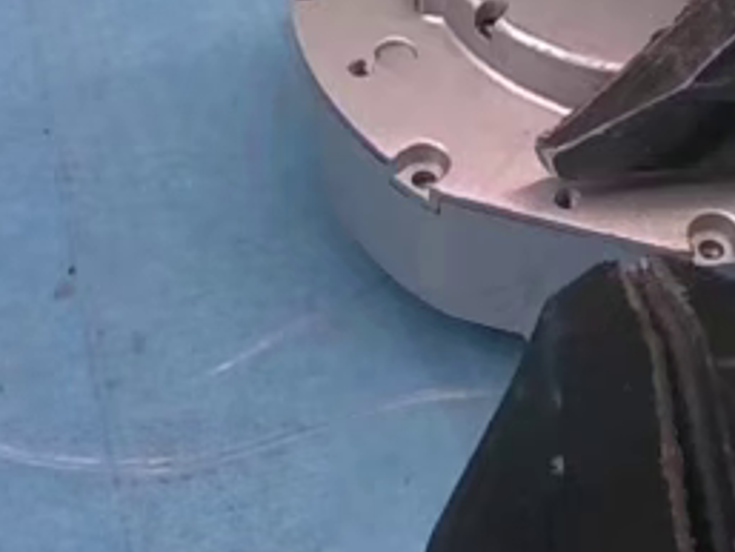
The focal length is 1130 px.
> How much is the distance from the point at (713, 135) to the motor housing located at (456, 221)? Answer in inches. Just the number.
1.2
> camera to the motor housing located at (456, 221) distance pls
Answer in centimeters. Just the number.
13.0
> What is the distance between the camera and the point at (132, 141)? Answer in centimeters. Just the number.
18.3
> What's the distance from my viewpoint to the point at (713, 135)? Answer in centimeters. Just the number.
11.9
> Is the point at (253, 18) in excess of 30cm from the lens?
No.
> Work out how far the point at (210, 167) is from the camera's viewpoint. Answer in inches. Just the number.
7.0
